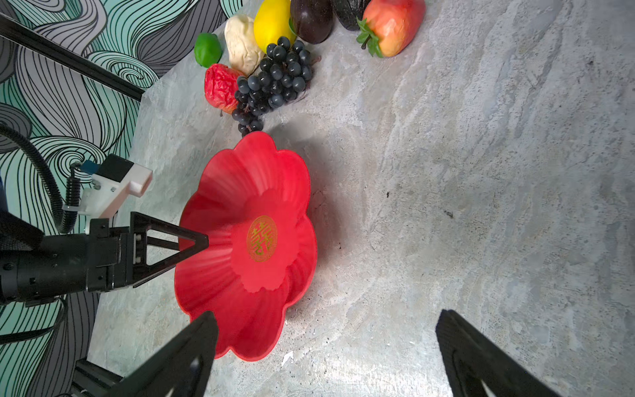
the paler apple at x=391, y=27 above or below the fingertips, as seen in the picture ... above
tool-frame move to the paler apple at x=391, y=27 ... right: 6.8 centimeters, up: 13.1 centimeters, forward: 22.1 centimeters
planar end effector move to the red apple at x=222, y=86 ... left: 17.1 centimeters, up: 7.6 centimeters
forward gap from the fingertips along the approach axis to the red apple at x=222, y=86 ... 34.2 centimeters
